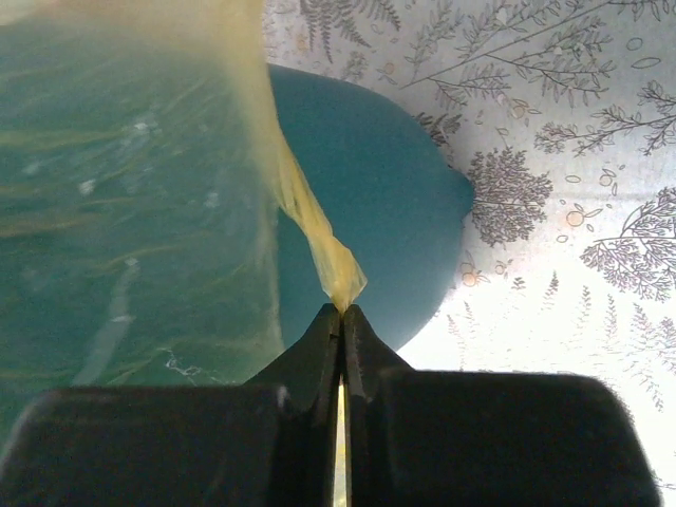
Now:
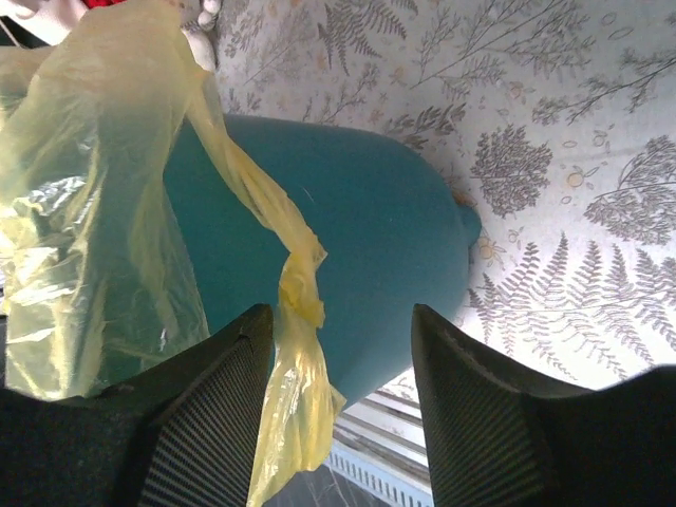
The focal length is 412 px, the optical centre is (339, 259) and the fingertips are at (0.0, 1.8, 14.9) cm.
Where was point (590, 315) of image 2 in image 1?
[575, 362]
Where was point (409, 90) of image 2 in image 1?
[399, 90]
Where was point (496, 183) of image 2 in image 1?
[488, 208]
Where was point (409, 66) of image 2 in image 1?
[401, 62]
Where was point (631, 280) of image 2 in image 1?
[622, 333]
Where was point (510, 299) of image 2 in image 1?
[491, 332]
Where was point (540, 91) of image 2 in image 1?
[546, 114]
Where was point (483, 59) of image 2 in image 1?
[485, 68]
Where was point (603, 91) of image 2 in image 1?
[618, 126]
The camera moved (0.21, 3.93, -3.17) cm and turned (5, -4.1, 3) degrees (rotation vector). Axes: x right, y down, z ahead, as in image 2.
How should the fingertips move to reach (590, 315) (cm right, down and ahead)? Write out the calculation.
In image 1: (575, 362)
Lens distortion: small
Corrected for the turn = (575, 362) rotated by (-5, 4.1, -3) degrees = (629, 393)
Shift in y = 393 − 315 = 78 px
Pixels from centre = 393 − 259 = 134 px
Depth = (focal length × move down − pixels from centre × move ahead) / shift = (412 × 3.93 − 134 × (-3.17)) / 78 = (1619.16 − (-424.78)) / 78 = 2043.94 / 78 = 26.2 cm
Right of the camera ≈ 16.2 cm
Down from the camera ≈ 3.6 cm
Offset = (right, down, depth) − fingertips = (16.2, 3.6, 26.2) − (0.0, 1.8, 14.9) = (16.2, 1.8, 11.3) cm
Between the fingers? no
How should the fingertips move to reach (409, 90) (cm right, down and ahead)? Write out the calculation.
In image 1: (399, 90)
Lens distortion: small
Corrected for the turn = (399, 90) rotated by (-5, 4.1, -3) degrees = (419, 125)
Shift in y = 125 − 90 = 35 px
Pixels from centre = 125 − 259 = -134 px
Depth = (focal length × move down − pixels from centre × move ahead) / shift = (412 × 3.93 − (-134) × (-3.17)) / 35 = (1619.16 − 424.78) / 35 = 1194.38 / 35 = 34.1 cm
Right of the camera = (x − centre x) × depth / focal length = (409 − 339) × 34.1 / 412 = 5.8 cm
Down from the camera = (y − centre y) × depth / focal length = (90 − 259) × 34.1 / 412 = -14.0 cm
Offset = (right, down, depth) − fingertips = (5.8, -14.0, 34.1) − (0.0, 1.8, 14.9) = (5.8, -15.8, 19.2) cm
Between the fingers? no
